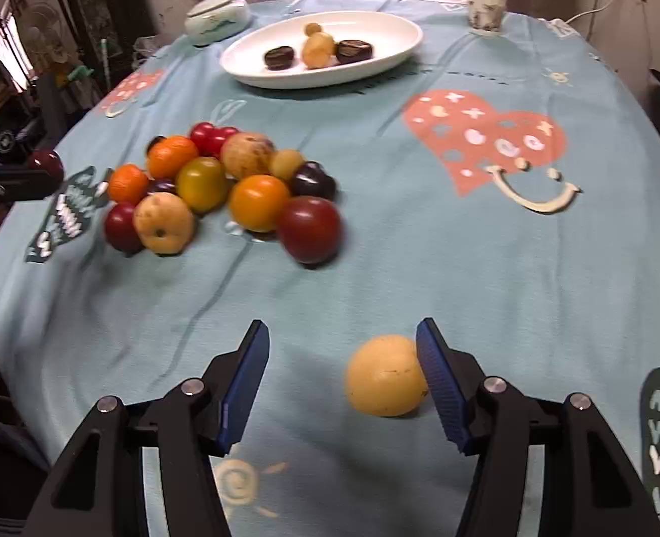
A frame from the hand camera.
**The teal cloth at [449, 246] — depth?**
17.7 cm

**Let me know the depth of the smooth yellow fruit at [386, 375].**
11.5 cm

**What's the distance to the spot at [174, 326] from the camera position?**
17.5 cm

